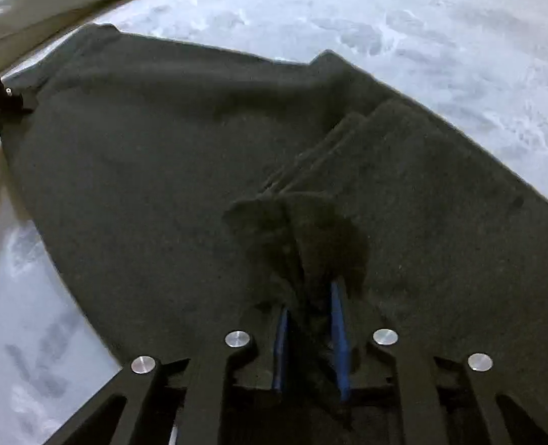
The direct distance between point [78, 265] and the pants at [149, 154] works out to 8 cm.
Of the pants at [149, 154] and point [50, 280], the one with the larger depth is the pants at [149, 154].
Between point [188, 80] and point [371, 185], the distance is 15 cm.
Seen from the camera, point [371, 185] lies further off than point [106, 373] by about 3 cm.
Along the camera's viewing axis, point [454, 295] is 12 cm out.
